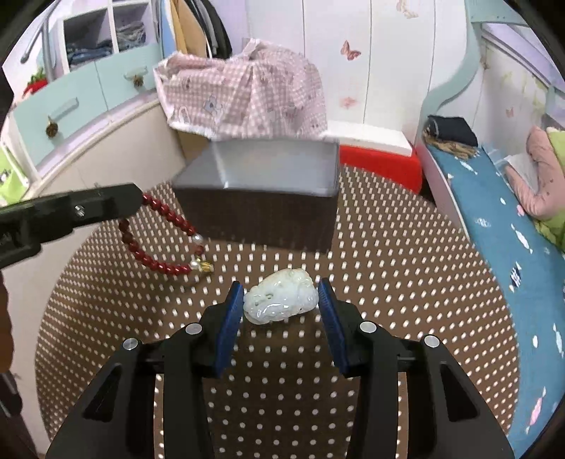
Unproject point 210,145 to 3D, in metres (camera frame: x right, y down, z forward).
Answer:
(-0.077, -0.102, 0.226)

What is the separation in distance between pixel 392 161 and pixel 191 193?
116.4 cm

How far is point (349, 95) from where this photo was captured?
1.13 m

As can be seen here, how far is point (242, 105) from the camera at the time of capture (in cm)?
63.6

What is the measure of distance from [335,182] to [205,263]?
0.13 m

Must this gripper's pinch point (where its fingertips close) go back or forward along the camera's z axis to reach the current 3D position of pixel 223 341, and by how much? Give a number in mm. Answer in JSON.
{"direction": "back", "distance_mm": 55}

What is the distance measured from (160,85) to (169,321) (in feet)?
3.08

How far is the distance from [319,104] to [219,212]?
45.97 inches

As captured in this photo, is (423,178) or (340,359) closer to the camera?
(340,359)

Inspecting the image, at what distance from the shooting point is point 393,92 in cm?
100.7

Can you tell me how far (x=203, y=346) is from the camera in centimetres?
6.8

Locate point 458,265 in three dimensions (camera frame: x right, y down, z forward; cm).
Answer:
(18.5, 3.1, 16.7)

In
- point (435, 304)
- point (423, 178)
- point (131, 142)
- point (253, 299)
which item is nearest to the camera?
point (253, 299)

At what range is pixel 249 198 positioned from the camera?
163mm

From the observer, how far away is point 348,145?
1.09m

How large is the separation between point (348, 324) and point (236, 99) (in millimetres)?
749

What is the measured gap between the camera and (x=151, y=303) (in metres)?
0.17

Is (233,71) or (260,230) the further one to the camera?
(233,71)

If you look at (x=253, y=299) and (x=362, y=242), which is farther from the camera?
(x=362, y=242)

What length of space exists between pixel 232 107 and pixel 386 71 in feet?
3.36

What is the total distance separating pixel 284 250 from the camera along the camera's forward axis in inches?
7.94

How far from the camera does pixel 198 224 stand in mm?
204

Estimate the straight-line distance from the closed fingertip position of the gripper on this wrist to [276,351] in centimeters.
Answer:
4.8

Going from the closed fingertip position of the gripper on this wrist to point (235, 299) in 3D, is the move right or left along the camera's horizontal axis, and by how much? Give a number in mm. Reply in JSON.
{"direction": "left", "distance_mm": 22}

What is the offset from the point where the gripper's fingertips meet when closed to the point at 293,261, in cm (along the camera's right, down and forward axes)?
(1.3, -1.3, 6.3)

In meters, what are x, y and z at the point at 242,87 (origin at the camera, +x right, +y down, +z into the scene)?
(-0.119, -0.488, 0.593)

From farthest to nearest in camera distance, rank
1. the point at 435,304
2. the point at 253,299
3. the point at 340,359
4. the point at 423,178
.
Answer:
the point at 423,178
the point at 435,304
the point at 253,299
the point at 340,359
